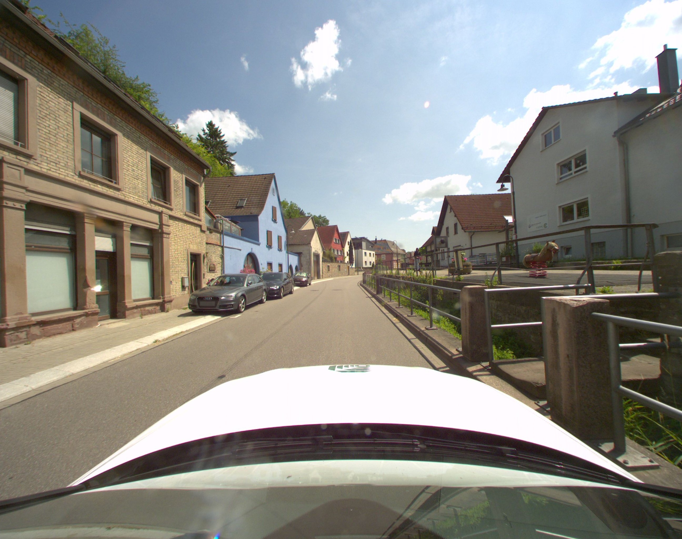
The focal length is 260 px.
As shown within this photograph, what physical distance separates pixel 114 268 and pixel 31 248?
8.02 feet

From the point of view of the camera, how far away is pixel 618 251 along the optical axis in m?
12.8

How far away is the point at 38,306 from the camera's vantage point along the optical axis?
246 inches

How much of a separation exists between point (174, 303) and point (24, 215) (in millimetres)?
5698

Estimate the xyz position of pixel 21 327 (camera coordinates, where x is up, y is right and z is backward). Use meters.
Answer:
(-1.27, -6.99, -5.50)

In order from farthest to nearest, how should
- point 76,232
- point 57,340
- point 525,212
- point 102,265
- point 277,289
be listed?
point 525,212, point 277,289, point 102,265, point 76,232, point 57,340

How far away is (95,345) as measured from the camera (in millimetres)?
5238

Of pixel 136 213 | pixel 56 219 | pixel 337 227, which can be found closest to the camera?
pixel 56 219

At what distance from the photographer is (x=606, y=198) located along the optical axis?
13271 millimetres

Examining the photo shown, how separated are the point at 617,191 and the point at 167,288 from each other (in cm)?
2130

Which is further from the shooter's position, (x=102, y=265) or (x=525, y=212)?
(x=525, y=212)

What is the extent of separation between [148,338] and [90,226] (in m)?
4.15

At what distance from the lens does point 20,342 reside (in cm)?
547

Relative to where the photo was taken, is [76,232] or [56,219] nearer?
[56,219]

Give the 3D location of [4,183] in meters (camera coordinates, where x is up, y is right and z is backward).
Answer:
(1.76, -7.18, -5.36)

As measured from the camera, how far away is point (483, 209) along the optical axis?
1153 inches

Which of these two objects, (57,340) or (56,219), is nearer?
(57,340)

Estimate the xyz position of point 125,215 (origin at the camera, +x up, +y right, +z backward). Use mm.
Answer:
(1714, -7258, -8414)

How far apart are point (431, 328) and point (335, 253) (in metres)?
52.2

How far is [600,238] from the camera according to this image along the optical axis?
13.7m

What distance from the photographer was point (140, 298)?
9372 mm

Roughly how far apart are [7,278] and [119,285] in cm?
302

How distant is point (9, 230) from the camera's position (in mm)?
5420
